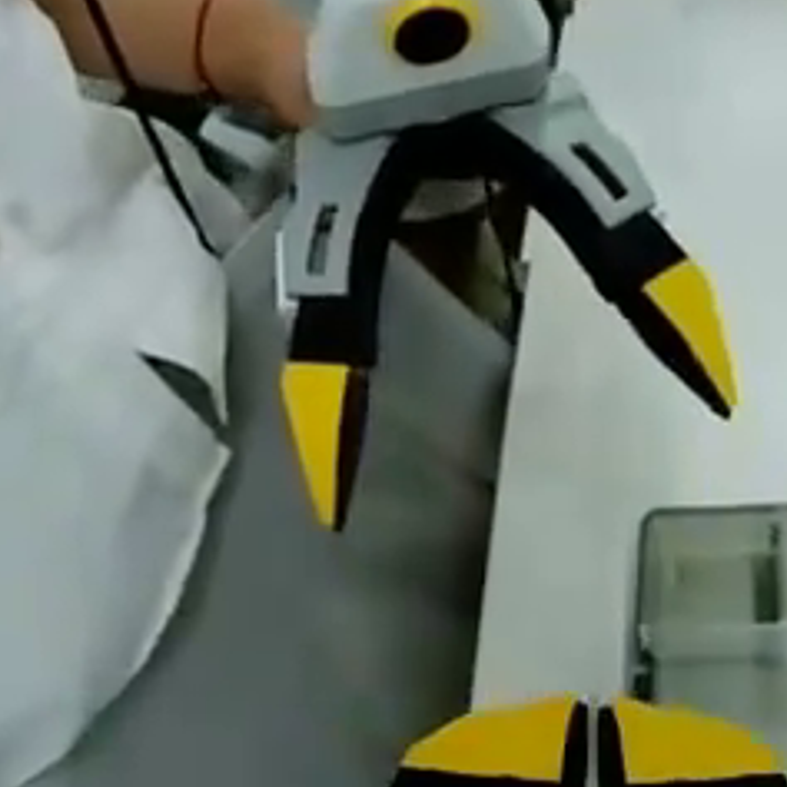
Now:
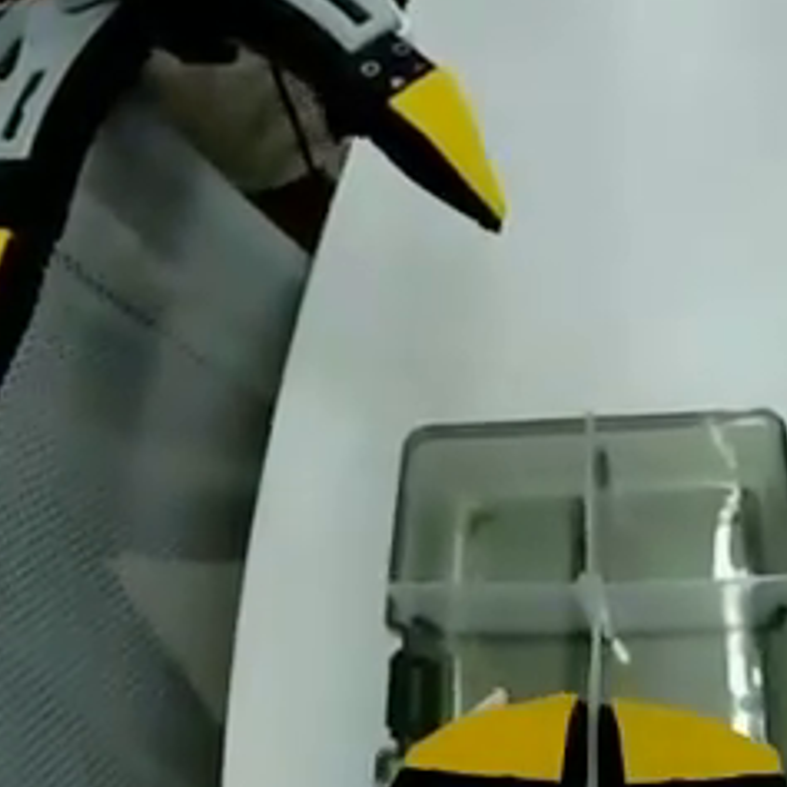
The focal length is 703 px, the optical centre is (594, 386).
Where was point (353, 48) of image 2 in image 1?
[612, 224]
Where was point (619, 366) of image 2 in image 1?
[783, 451]
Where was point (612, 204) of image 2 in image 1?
[768, 309]
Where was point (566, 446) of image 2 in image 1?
[752, 522]
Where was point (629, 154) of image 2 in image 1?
[778, 262]
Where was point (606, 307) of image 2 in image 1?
[770, 401]
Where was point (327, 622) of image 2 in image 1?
[555, 654]
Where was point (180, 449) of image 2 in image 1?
[417, 514]
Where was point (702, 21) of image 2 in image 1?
out of view
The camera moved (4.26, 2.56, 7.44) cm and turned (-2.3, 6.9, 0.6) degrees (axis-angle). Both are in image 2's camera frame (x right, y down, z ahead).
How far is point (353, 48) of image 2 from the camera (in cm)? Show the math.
Same point in image 1: (612, 224)
Lens distortion: too large to triangulate
Depth by eye ≈ 18.1 cm
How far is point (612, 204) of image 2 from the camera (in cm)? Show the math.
Same point in image 1: (768, 309)
Lens distortion: small
Corrected for the turn = (768, 309) rotated by (2.3, -6.9, -0.6) degrees = (680, 281)
Parallax in y = 281 - 204 = 77 px
Pixels from centre = 281 - 386 = -105 px
Depth = (focal length × move down - pixels from centre × move ahead) / parallax = (703 × 2.56 - (-105) × 7.44) / 77 = (1799.68 - (-781.2)) / 77 = 2580.88 / 77 = 33.5 cm
